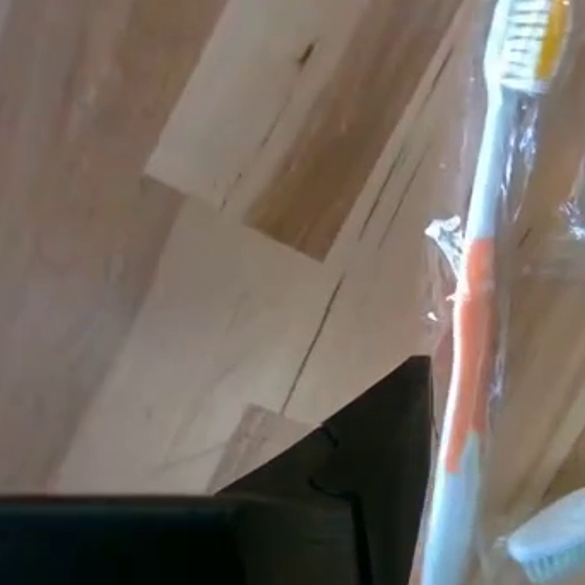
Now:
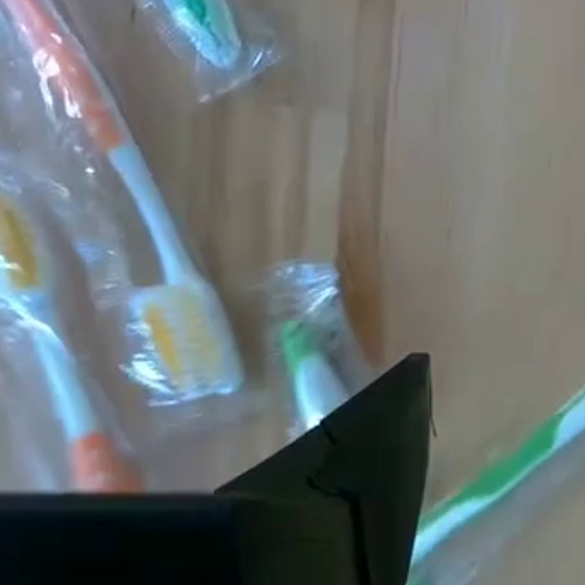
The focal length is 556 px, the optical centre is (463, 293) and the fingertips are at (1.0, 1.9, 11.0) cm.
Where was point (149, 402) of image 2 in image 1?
[553, 234]
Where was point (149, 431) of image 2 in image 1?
[540, 259]
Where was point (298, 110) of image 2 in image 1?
out of view
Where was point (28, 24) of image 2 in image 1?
out of view
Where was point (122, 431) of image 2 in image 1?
[516, 252]
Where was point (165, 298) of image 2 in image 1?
out of view
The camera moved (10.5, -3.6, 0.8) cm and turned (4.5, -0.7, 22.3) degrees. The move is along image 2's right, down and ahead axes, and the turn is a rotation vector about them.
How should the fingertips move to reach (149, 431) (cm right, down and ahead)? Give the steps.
Same point in image 1: (540, 259)
Lens distortion: small
Without the rotation = (540, 259) rotated by (-4.5, 0.7, -22.3) degrees = (536, 274)
Disparity in x = 536 - 149 = 387 px
Pixels from centre = 536 - 463 = 73 px
Depth = (focal length * move right - pixels from centre * move ahead) / disparity = (556 * 10.5 - 73 * 0.8) / 387 = (5838 - 58.4) / 387 = 5779.6 / 387 = 14.9 cm
Right of the camera = (x - centre x) * depth / focal length = (149 - 463) * 14.9 / 556 = -8.4 cm
Down from the camera = (y - centre y) * depth / focal length = (431 - 293) * 14.9 / 556 = 3.7 cm
From the fingertips = (right, down, depth) - fingertips = (-8.4, 3.7, 14.9) - (1.0, 1.9, 11.0) = (-9.4, 1.8, 3.9) cm
Would the fingertips close on that exact spot? no
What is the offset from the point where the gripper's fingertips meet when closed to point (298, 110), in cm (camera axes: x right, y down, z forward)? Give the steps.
Same point in image 1: out of view, so can't triangulate
Depth ~ 14.9 cm
Right of the camera = (x - centre x) * depth / focal length = (298 - 463) * 14.9 / 556 = -4.4 cm
Down from the camera = (y - centre y) * depth / focal length = (110 - 293) * 14.9 / 556 = -4.9 cm
From the fingertips = (right, down, depth) - fingertips = (-4.4, -4.9, 14.9) - (1.0, 1.9, 11.0) = (-5.4, -6.8, 3.9) cm
Would the fingertips close on that exact spot? no
